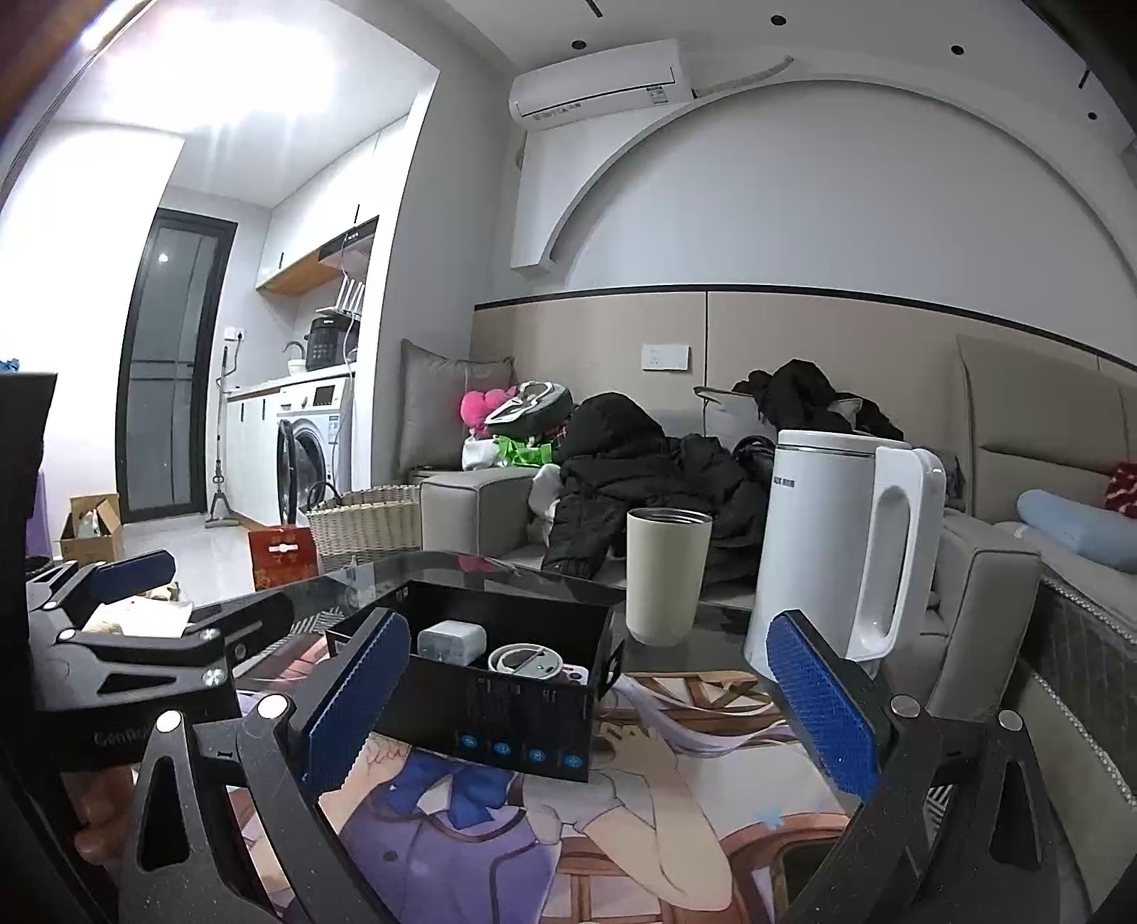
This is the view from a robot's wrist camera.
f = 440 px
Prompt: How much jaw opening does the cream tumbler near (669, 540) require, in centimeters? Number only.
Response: 7.3

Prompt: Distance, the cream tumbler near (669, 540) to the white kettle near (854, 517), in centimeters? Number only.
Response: 16.5

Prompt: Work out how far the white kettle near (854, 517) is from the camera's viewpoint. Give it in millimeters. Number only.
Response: 298

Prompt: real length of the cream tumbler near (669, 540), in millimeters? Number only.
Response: 143

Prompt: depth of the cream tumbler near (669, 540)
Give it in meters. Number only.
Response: 0.386

